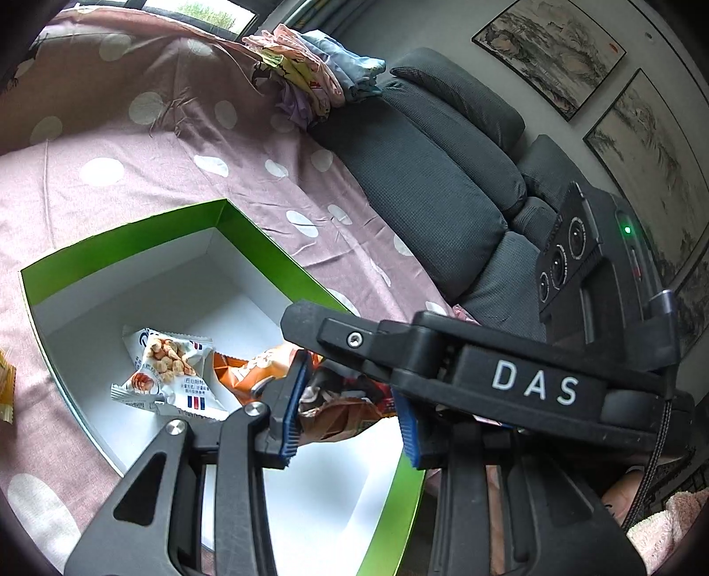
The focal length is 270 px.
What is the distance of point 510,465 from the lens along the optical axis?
5.8cm

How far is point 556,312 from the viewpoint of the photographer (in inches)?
4.19

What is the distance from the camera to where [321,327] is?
0.308 ft

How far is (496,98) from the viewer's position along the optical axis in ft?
2.51

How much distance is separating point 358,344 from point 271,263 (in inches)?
6.79

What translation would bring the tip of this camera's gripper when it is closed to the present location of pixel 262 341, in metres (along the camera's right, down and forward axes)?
(-0.085, 0.013, 0.106)

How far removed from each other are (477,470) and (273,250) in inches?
8.52

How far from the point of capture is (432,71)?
72.8 cm

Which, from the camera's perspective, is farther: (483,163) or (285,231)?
(483,163)

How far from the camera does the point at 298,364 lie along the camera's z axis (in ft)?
0.33

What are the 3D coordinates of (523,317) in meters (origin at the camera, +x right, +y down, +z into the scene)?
(0.517, 0.084, 0.721)

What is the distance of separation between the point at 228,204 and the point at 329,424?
0.21 meters

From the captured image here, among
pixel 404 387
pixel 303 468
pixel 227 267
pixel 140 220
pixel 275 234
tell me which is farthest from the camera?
pixel 275 234

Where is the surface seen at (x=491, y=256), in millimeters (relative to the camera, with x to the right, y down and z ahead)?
(413, -101, 750)

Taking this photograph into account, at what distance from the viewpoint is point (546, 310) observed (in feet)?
0.40

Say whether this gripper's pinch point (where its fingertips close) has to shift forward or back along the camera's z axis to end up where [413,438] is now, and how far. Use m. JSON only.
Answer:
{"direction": "back", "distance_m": 0.061}

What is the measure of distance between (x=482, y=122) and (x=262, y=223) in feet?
2.93

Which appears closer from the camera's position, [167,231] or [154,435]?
[154,435]

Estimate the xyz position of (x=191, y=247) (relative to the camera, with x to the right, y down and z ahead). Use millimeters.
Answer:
(-157, -41, 225)

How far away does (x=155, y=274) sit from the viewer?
0.643 feet

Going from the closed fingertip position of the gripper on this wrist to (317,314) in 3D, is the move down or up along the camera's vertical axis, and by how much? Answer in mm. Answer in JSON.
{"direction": "up", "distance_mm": 25}

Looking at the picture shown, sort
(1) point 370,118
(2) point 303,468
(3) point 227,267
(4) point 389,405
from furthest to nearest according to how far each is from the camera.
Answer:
(1) point 370,118 → (3) point 227,267 → (2) point 303,468 → (4) point 389,405

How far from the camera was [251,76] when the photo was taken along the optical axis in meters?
0.45

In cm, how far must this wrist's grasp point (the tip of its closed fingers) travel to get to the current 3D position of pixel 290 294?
12.6

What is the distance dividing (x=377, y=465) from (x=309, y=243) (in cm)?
32.9

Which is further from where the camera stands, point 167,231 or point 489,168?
point 489,168

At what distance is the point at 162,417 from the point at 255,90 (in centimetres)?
65.8
